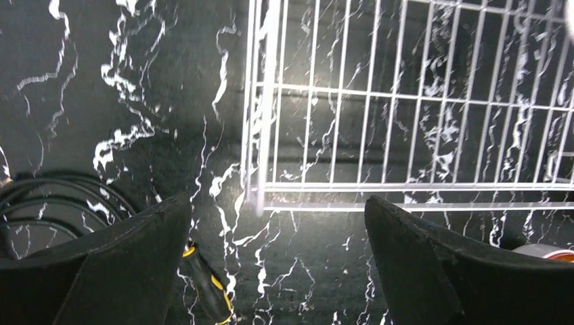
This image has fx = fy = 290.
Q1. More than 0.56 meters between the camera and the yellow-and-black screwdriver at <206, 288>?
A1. Nope

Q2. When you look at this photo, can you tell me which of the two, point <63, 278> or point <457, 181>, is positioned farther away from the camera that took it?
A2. Looks like point <457, 181>.

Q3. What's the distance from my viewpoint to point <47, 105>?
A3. That's 0.251 meters.

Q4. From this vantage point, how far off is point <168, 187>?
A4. Close to 0.284 meters.

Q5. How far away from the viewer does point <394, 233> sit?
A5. It's about 0.112 meters away.

